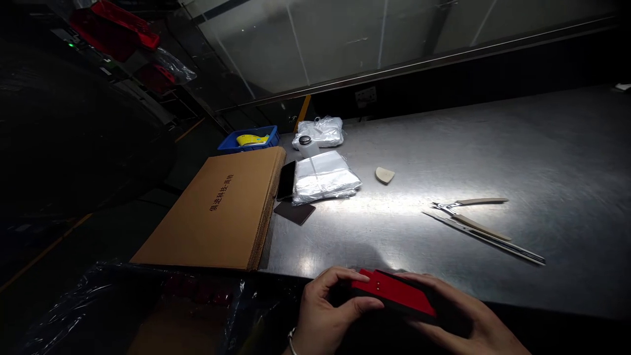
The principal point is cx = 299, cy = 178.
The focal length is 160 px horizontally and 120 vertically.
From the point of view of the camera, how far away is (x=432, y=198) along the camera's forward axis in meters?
0.359

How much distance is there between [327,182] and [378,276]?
27.8cm

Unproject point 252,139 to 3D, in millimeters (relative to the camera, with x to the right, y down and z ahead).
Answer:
(-212, -235, 698)

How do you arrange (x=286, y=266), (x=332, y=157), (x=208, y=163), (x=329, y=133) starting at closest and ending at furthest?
(x=286, y=266) → (x=332, y=157) → (x=329, y=133) → (x=208, y=163)

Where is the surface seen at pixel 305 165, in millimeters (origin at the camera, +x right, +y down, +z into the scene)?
(18, -59, 498)

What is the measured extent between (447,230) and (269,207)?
0.401 metres

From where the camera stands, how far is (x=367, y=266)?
0.301 m

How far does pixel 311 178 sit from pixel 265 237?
0.242 metres

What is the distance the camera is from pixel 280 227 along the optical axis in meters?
0.409

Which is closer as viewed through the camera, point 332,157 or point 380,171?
point 380,171

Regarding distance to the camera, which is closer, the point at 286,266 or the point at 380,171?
the point at 286,266

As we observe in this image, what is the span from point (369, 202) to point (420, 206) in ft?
0.355

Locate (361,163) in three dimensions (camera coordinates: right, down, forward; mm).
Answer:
(193, -66, 485)

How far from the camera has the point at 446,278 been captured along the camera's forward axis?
0.262m

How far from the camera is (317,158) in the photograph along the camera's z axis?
50.4 centimetres

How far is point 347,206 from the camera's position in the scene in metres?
0.398

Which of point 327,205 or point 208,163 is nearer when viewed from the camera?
point 327,205

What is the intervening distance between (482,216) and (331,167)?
0.346 metres

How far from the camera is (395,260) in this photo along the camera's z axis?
29.6 centimetres

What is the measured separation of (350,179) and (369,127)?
34.7 centimetres

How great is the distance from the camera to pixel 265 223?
16.10 inches

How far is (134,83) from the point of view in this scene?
223.3 cm

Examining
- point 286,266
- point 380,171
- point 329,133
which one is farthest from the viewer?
point 329,133
